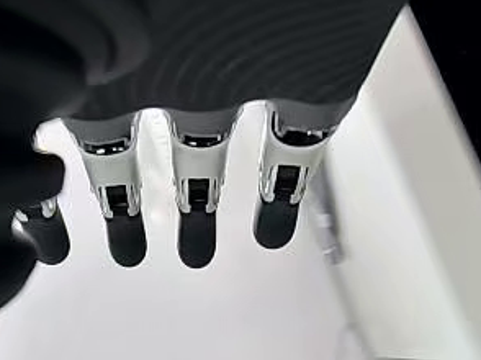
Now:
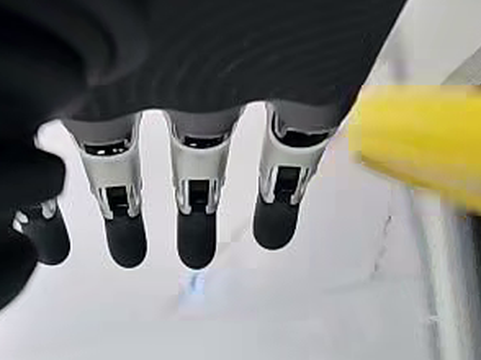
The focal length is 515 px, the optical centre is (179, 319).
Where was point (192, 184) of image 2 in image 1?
on the gripper
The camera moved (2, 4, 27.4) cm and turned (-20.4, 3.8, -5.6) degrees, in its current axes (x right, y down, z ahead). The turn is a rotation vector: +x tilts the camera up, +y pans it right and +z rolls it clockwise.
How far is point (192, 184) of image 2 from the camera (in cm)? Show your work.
Same point in image 1: it moves with the camera, so can't triangulate
Estimated depth: about 16.6 cm
